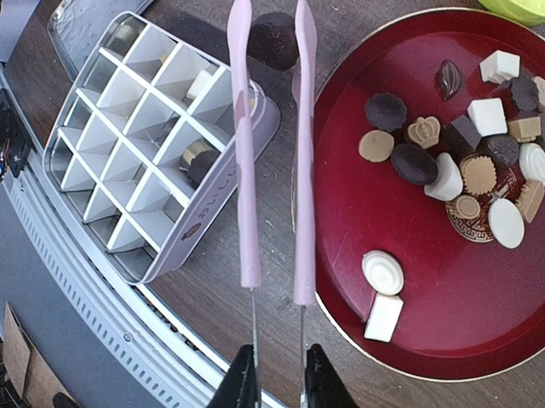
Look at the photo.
Input: Quick one: depth of the spot at pixel [128, 280]?
Output: 20.4cm.
Input: What is the depth value of the spot at pixel [216, 15]?
Output: 23.5cm.
Input: Please estimate how far the spot at pixel [128, 280] lies from the spot at pixel [497, 329].
Output: 31.8cm.
Input: depth from camera for the spot at pixel [423, 341]
Output: 20.3cm.
Input: Depth comparison between the spot at pixel [66, 354] and the spot at pixel [291, 319]: which is farther?
Output: The spot at pixel [66, 354].
Input: the depth at the spot at pixel [497, 329]?
Output: 18.6cm.
Input: Report the depth value at the spot at pixel [115, 190].
Output: 21.8cm.
